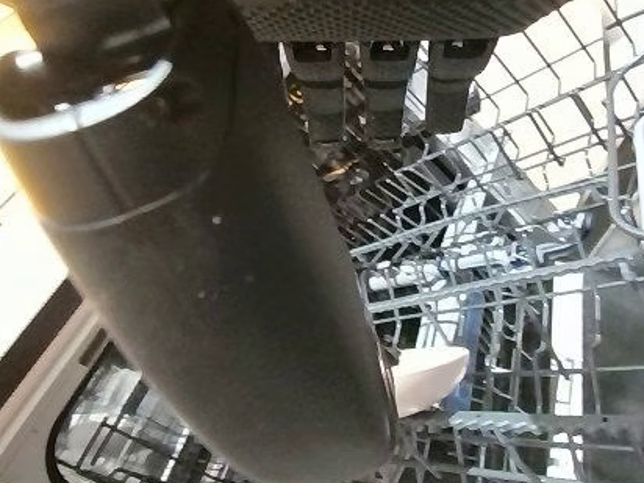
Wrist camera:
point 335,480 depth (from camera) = 9.7 centimetres
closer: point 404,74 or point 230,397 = point 230,397
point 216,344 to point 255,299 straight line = 0.9 centimetres
